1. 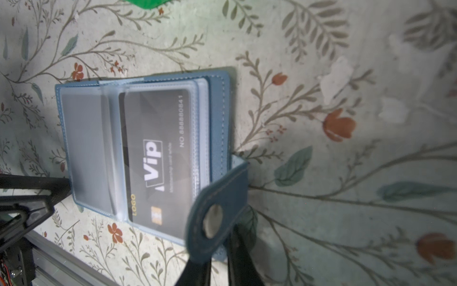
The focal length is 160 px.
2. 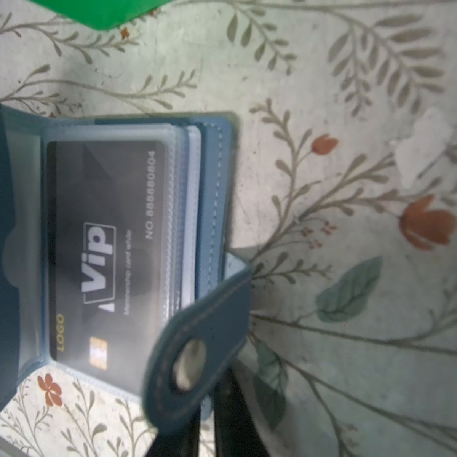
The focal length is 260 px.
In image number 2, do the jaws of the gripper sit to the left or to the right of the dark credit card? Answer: right
